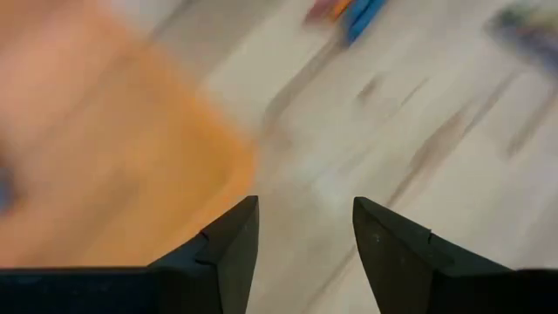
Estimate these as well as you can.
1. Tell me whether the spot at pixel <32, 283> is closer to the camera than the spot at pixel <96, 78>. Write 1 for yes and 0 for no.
1
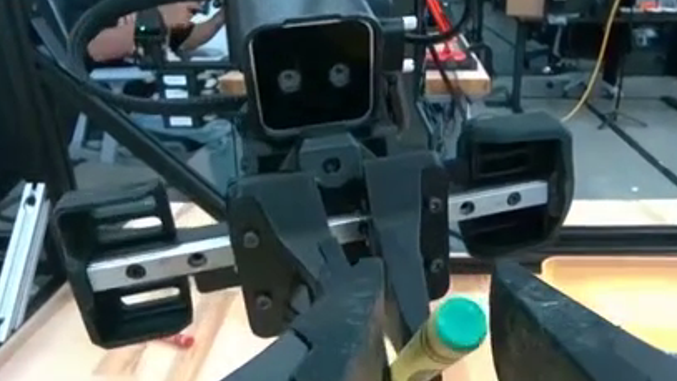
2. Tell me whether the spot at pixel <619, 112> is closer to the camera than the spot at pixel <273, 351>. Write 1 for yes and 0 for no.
0
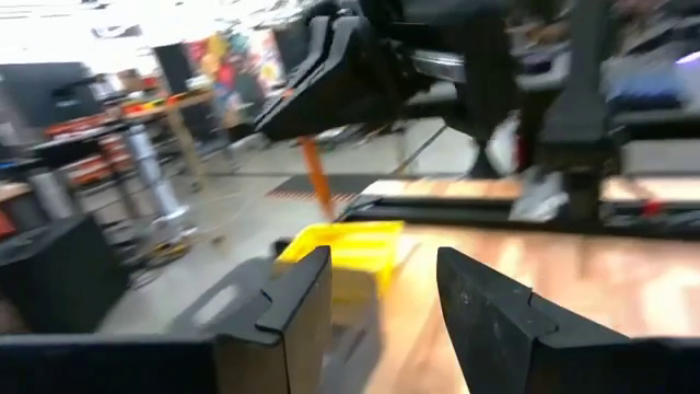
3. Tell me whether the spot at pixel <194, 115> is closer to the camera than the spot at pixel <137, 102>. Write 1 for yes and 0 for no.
0
